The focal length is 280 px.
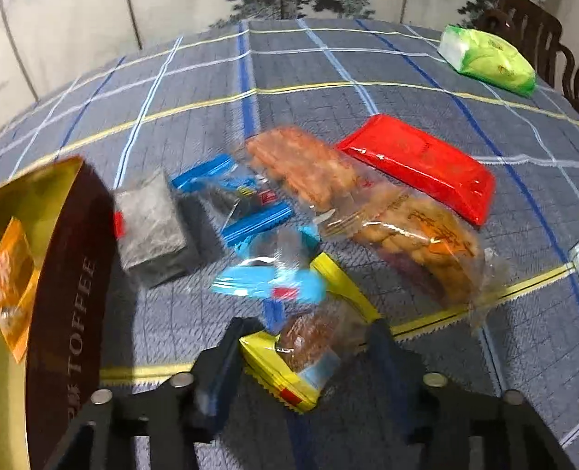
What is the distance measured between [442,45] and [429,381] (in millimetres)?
452

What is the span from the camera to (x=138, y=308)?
131mm

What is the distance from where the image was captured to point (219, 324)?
0.13m

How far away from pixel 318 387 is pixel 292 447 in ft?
0.10

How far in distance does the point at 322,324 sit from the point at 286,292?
0.061 feet

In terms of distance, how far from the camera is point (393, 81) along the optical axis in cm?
25.2

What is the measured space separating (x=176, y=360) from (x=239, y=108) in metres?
0.20

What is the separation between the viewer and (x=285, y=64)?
10.68 inches

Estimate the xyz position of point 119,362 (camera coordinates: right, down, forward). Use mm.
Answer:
(-88, 62, 115)

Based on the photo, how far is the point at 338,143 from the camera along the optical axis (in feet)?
0.60

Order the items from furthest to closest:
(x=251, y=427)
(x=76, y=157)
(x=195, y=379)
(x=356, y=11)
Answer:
1. (x=356, y=11)
2. (x=76, y=157)
3. (x=251, y=427)
4. (x=195, y=379)

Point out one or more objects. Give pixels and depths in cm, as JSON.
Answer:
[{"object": "yellow snack packet", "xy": [300, 364], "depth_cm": 9.9}]

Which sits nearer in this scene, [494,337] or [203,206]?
[494,337]

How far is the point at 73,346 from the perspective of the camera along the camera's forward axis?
0.10 meters

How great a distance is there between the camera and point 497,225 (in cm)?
15.2

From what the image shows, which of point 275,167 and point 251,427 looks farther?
point 275,167

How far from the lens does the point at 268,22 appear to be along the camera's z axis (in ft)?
1.27

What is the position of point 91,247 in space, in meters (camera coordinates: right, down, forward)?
(-0.107, 0.005, 0.126)
